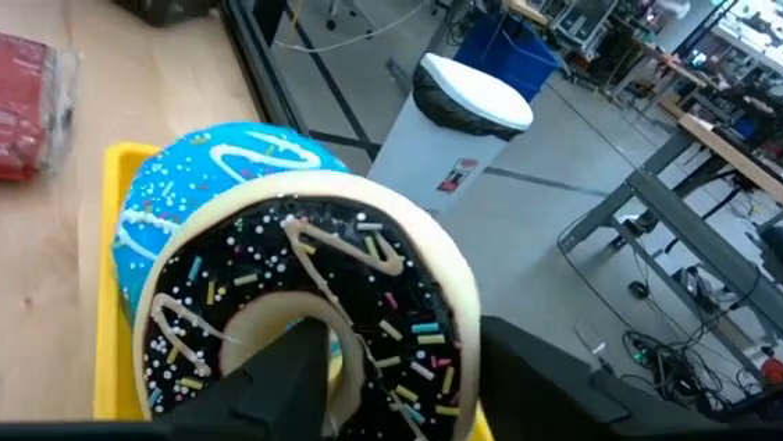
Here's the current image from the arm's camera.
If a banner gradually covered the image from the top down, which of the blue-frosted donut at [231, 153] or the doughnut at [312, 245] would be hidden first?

The blue-frosted donut

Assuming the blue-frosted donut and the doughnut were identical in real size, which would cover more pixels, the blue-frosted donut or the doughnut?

The doughnut

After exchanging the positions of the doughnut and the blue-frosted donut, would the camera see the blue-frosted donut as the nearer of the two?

Yes

